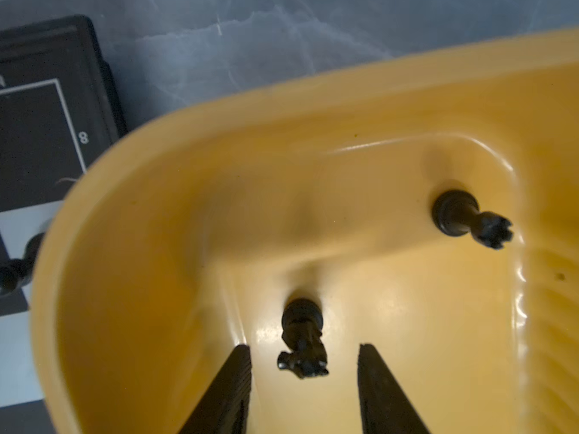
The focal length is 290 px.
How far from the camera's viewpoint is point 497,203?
11.5 centimetres

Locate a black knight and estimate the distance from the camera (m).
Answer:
(303, 342), 0.112 m

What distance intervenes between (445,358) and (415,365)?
0.046ft

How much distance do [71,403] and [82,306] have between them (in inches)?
0.76

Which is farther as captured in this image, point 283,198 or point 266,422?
point 266,422

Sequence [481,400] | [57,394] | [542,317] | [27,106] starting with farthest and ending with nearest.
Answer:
[481,400]
[542,317]
[27,106]
[57,394]

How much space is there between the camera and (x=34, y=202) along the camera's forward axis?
105 mm

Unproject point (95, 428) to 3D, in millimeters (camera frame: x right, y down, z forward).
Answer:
(-45, 46, 73)

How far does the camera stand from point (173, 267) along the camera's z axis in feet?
0.353

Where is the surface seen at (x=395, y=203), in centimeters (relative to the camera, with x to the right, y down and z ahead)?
(4.4, -0.6, 11.6)

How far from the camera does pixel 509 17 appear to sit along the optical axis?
10.1 cm

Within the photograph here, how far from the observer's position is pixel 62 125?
3.83 inches

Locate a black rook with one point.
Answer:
(470,219)

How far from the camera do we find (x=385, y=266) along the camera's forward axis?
12.4 centimetres

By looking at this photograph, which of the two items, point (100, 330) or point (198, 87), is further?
point (198, 87)

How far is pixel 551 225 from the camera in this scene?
10.7 cm

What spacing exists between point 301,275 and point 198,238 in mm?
44

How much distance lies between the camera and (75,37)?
0.293 ft

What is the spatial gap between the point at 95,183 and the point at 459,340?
15.0 cm
